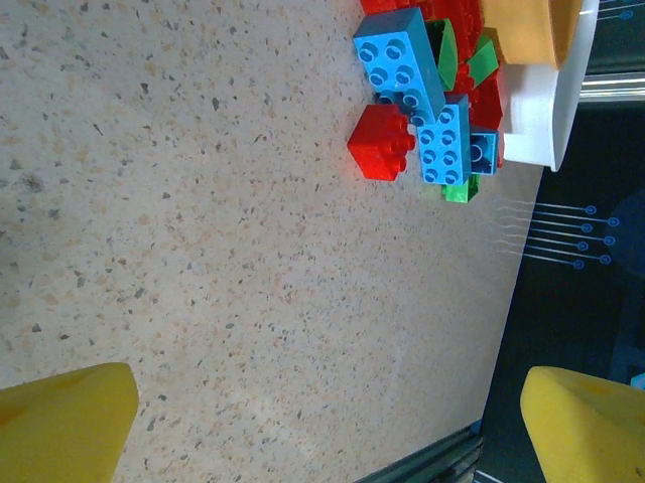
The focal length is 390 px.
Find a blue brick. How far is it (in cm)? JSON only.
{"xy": [390, 40], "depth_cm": 19.6}
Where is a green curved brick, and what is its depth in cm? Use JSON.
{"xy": [439, 30], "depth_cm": 22.6}
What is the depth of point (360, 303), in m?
0.264
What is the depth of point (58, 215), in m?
0.112
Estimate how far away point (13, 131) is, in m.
0.100
